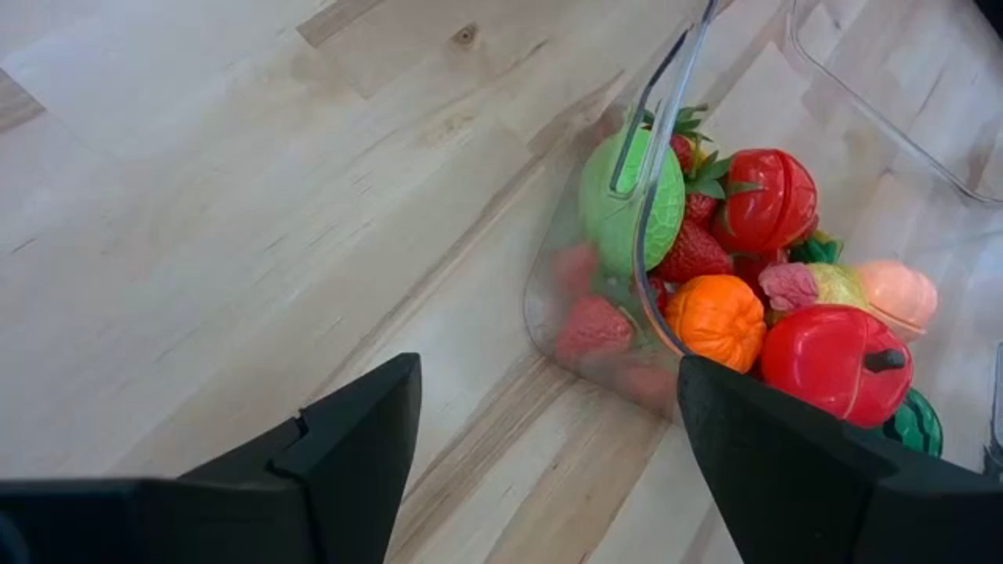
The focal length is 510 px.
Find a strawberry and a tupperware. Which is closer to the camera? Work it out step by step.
Strawberry: at (597, 331), depth ≈ 22.3 cm
Tupperware: at (917, 220), depth ≈ 38.2 cm
Compare the depths: 22.3 < 38.2
Answer: strawberry
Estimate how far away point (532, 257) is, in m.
0.250
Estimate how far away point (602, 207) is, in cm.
22.6
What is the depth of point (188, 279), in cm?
19.2
